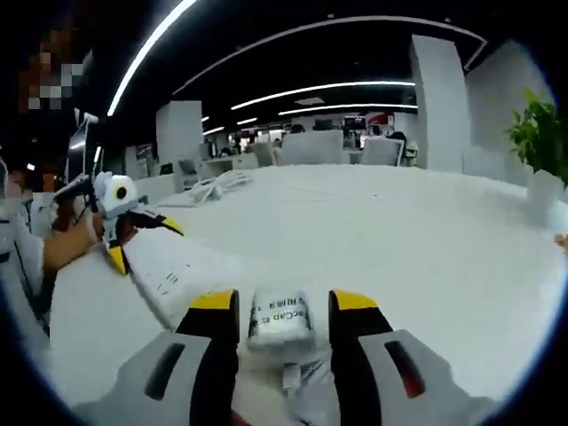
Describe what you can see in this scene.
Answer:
A gripper with yellow-tipped black fingers is working over a large white table, with a person's arm and a second gripper device on the left. A bundle of white cable lies on the table and a green plant stands on the right. Behind it is an office with chairs, pillars, a dark ceiling and long strip lights.
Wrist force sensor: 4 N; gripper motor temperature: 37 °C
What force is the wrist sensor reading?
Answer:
The wrist force sensor reads 4 N.
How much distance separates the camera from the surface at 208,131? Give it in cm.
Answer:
515.8
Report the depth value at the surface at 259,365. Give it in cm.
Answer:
9.5
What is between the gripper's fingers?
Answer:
A small white object with black printed text on it is between the fingers.
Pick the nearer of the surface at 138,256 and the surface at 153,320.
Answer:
surface at 153,320
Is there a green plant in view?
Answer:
Yes, on the right side.
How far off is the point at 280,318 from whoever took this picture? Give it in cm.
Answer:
9.3
